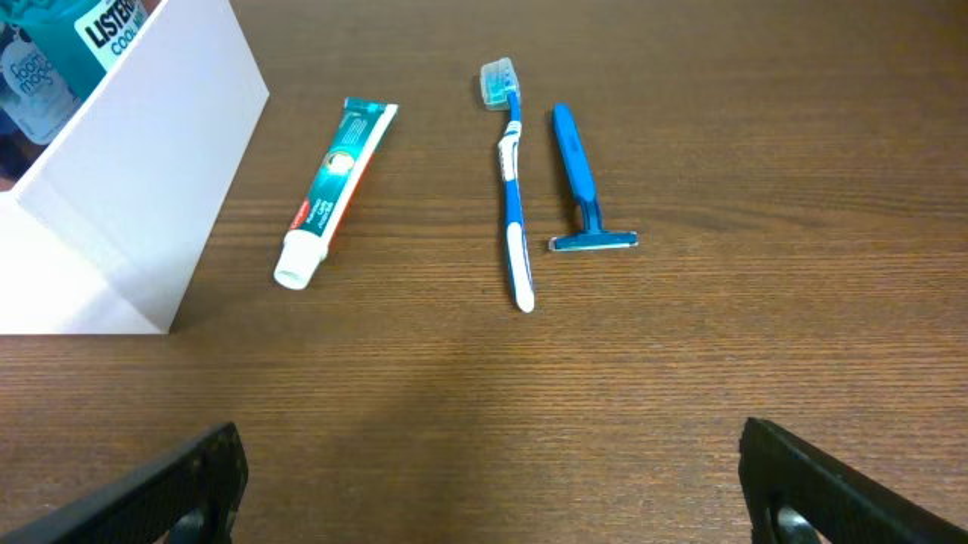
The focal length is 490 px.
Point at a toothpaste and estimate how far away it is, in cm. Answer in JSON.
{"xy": [368, 115], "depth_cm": 31.1}
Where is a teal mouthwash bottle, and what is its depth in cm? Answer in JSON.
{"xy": [82, 30], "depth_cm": 21.4}
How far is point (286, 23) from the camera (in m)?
0.406
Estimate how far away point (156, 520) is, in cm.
7.1
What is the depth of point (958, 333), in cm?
22.0
